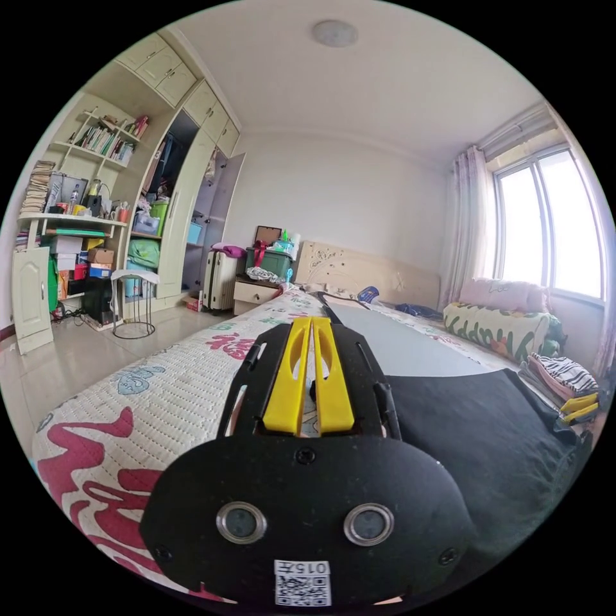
Can you measure pixel (176, 243) to pixel (371, 270), in feet? Answer in a sentence.
Pixel (371, 270) lies at a distance from pixel (176, 243) of about 9.2 ft.
How much distance separates the camera from pixel (371, 270), in feet? Answer in a sentence.
Pixel (371, 270) lies at roughly 8.4 ft from the camera.
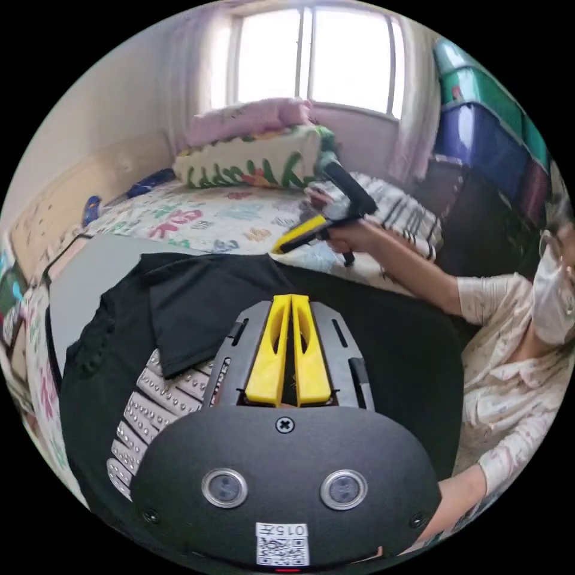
Can you measure pixel (413, 181) to pixel (189, 173), in feet? Answer in a sentence.
Pixel (189, 173) lies at a distance from pixel (413, 181) of about 5.3 ft.
How much distance separates the camera from pixel (189, 173), in feet? Answer in a sentence.
Pixel (189, 173) lies at roughly 2.9 ft from the camera.
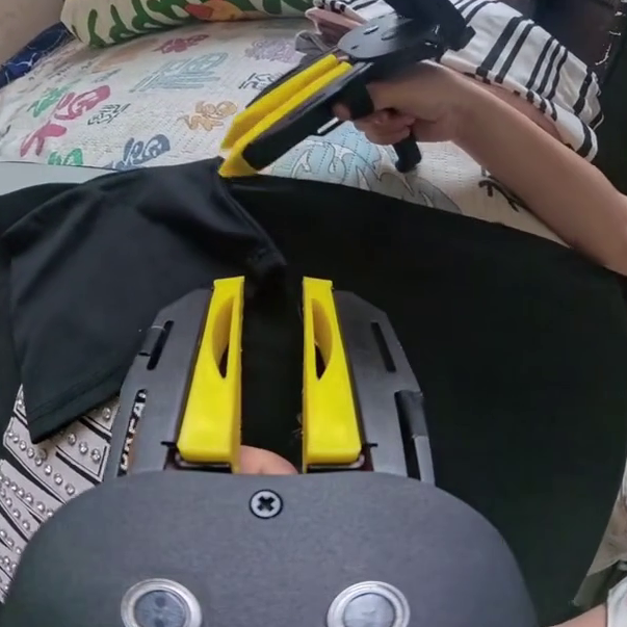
Can you measure pixel (480, 499) to pixel (141, 249), in feet? Answer in a sentence.
Pixel (141, 249) lies at a distance from pixel (480, 499) of about 1.1 ft.
How much distance separates the camera from pixel (38, 233), in feet? Answer in a sentence.
Pixel (38, 233) lies at roughly 0.8 ft from the camera.
